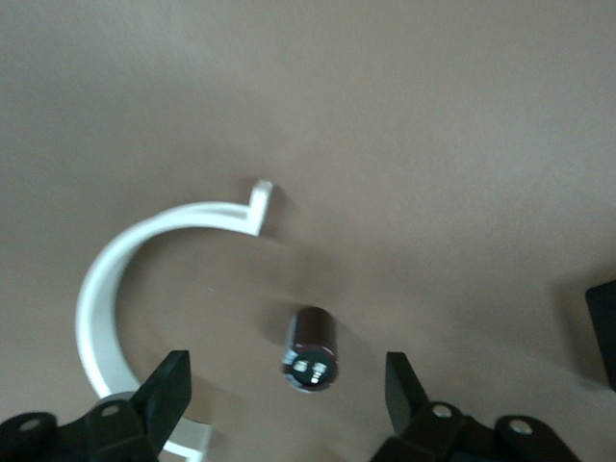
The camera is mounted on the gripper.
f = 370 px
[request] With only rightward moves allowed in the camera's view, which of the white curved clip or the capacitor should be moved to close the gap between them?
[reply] the white curved clip
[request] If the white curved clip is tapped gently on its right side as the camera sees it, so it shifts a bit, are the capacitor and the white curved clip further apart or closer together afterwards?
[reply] further apart
